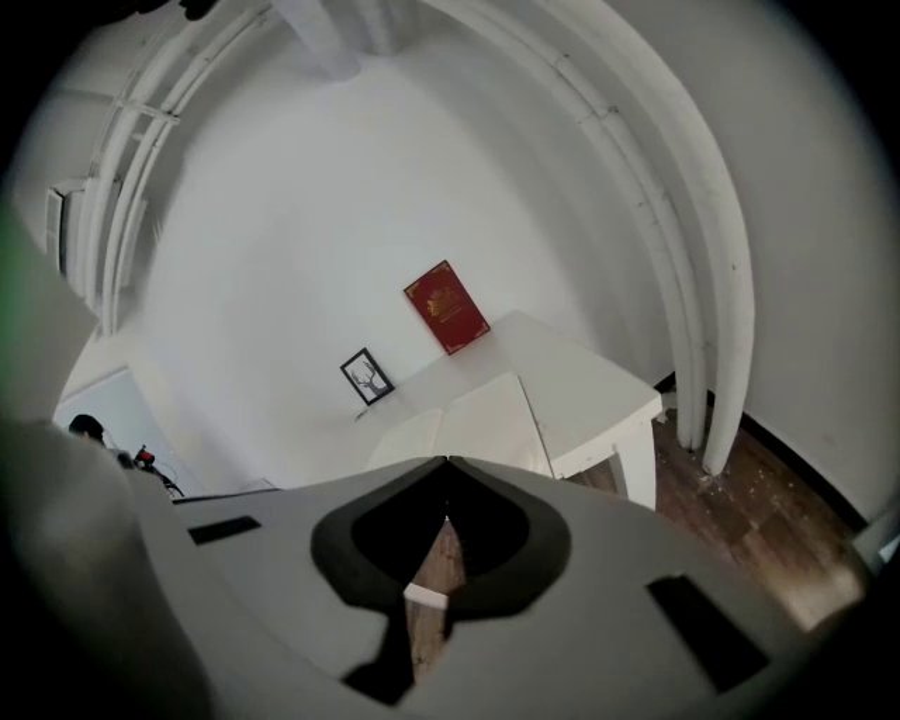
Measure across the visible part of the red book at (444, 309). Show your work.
Actual size: about 16.1 cm
Edge pixels: (426, 322), (467, 294)
Size in pixels = sqrt((467 - 426)^2 + (322 - 294)^2) = 50 px
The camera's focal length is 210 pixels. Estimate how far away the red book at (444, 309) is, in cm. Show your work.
Depth = focal length * actual size / size in pixels = 210 * 16.1 / 50 = 67.6 cm
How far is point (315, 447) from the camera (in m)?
0.96
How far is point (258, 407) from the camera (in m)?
0.91
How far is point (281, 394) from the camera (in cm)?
87.0
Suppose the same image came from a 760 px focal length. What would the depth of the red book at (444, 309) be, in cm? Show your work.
Depth = focal length * actual size / size in pixels = 760 * 16.1 / 50 = 244.7 cm
